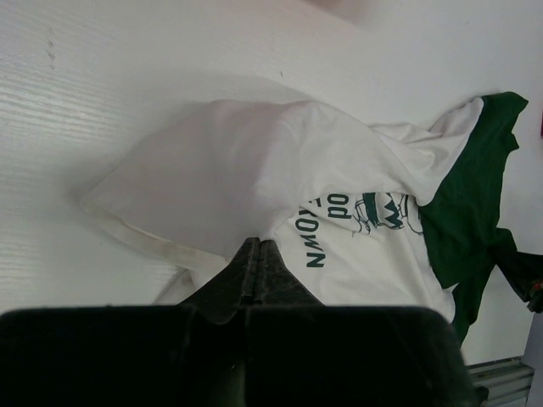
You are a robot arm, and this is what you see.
point 431,378 or point 340,250 farther away ... Point 340,250.
point 390,259 or point 504,46 farther away ... Point 504,46.
point 405,147 or point 149,72 farther away ... Point 405,147.
point 155,230 camera distance ... 0.250 m.
